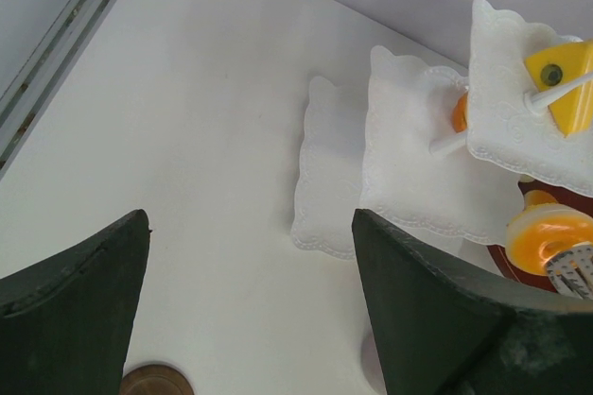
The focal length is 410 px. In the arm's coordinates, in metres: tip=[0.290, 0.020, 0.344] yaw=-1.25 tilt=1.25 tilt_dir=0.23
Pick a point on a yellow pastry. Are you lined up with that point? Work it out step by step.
Yellow pastry: pixel (561, 63)
Where the gripper would land if it went straight down: (175, 288)
Gap right in the image ~ 0.269 m
Gap up in the image ~ 0.155 m
Image right, in the arm's axes = (cos(yaw), sin(yaw)) = (cos(-1.25), sin(-1.25)) = (0.315, -0.949)
Image up, in the arm's axes = (-sin(yaw), cos(yaw)) = (0.949, 0.315)
Move = gap right * image right + gap up * image up = 0.269 * (0.315, -0.949) + 0.155 * (0.949, 0.315) = (0.232, -0.206) m
New position = tip + move = (0.290, 0.020) + (0.232, -0.206) = (0.522, -0.186) m
Distance to move = sqrt(0.232**2 + (-0.206)**2) = 0.310 m
Lined up (within 0.02 m)? 0.310 >= 0.02, so no
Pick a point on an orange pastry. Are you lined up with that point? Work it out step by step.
Orange pastry: pixel (549, 229)
Where the gripper would land if it went straight down: (175, 288)
Gap right in the image ~ 0.286 m
Gap up in the image ~ 0.036 m
Image right, in the arm's axes = (cos(yaw), sin(yaw)) = (cos(-1.25), sin(-1.25)) = (0.315, -0.949)
Image up, in the arm's axes = (-sin(yaw), cos(yaw)) = (0.949, 0.315)
Move = gap right * image right + gap up * image up = 0.286 * (0.315, -0.949) + 0.036 * (0.949, 0.315) = (0.124, -0.260) m
New position = tip + move = (0.290, 0.020) + (0.124, -0.260) = (0.414, -0.240) m
Distance to move = sqrt(0.124**2 + (-0.260)**2) = 0.288 m
Lined up (within 0.02 m)? 0.288 >= 0.02, so no
